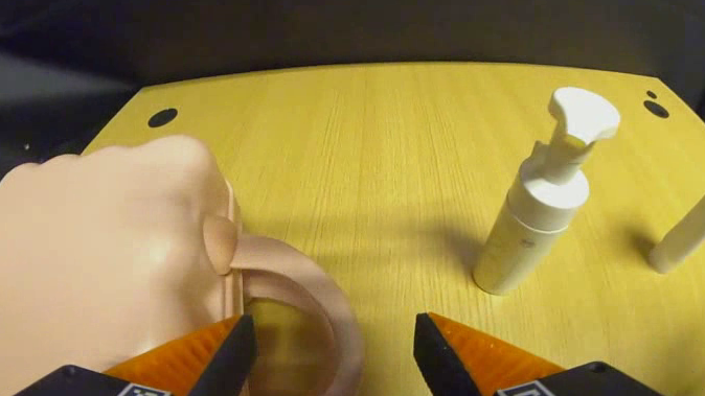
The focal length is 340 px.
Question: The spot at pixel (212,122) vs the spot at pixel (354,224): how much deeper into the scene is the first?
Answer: Approximately 12.5 cm.

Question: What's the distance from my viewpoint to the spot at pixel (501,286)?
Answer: Looks like 22.3 cm.

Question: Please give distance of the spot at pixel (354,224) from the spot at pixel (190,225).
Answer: Roughly 16.2 cm.

